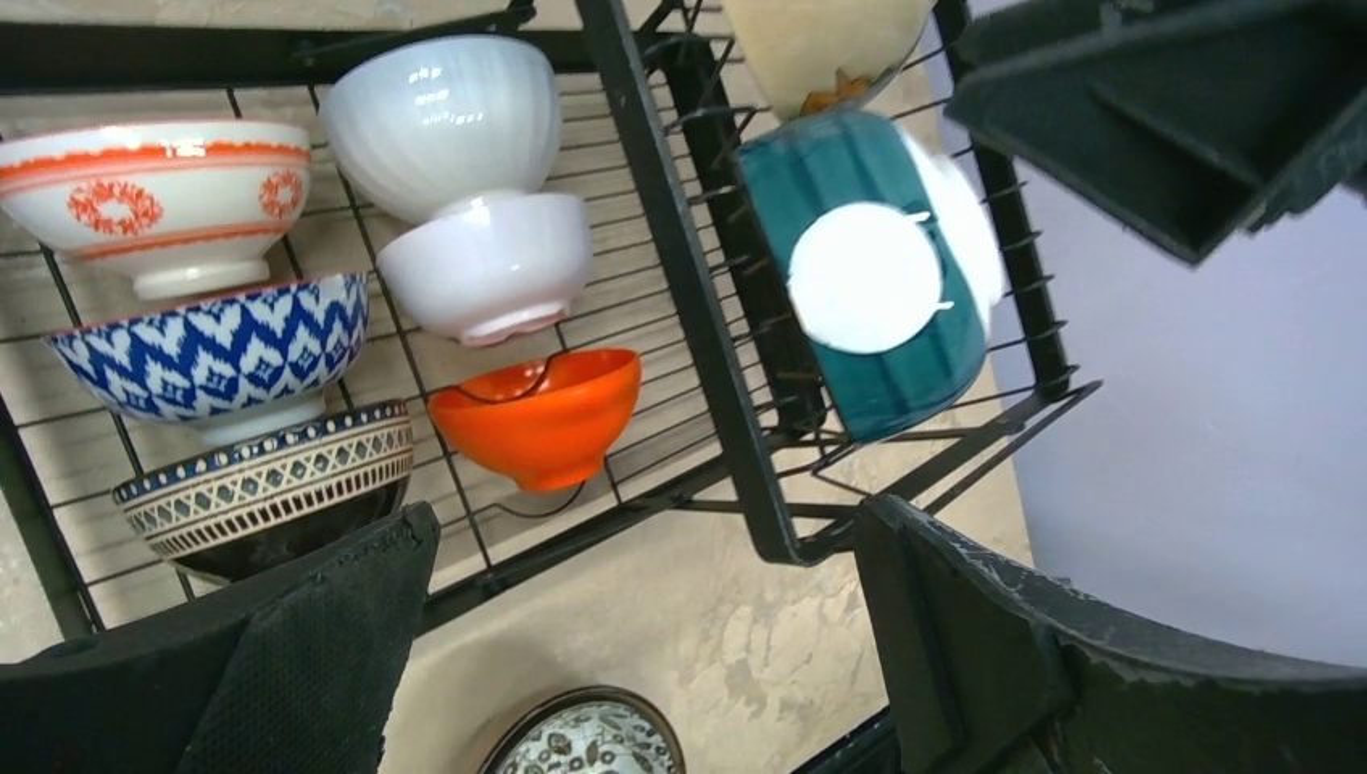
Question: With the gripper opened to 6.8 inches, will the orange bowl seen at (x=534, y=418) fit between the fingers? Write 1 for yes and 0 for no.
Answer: 1

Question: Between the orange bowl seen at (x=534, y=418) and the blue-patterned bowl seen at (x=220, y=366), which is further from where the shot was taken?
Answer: It would be the orange bowl.

